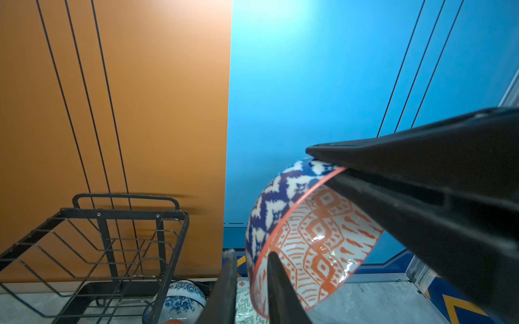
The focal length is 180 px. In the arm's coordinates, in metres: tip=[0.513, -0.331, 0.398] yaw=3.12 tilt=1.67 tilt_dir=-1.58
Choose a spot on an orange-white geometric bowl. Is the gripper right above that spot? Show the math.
Orange-white geometric bowl: pixel (317, 238)
Going straight down, the gripper lands at: (251, 263)
Offset right in the image ≈ 0.062 m
Offset up in the image ≈ 0.052 m
Image right, in the arm's axes = (cos(yaw), sin(yaw)) = (cos(3.12), sin(3.12)) = (-1.000, 0.022)
Image up, in the arm's axes = (-sin(yaw), cos(yaw)) = (-0.022, -1.000)
Move = offset right × image right + offset up × image up = 0.062 × (-1.000, 0.022) + 0.052 × (-0.022, -1.000) = (-0.063, -0.051) m
Target = tip + move = (0.513, -0.331) + (-0.063, -0.051) = (0.450, -0.382) m
Distance to move = √((-0.063)² + (-0.051)²) = 0.081 m
Lined up (within 0.02 m)? 0.081 ≥ 0.02, so no
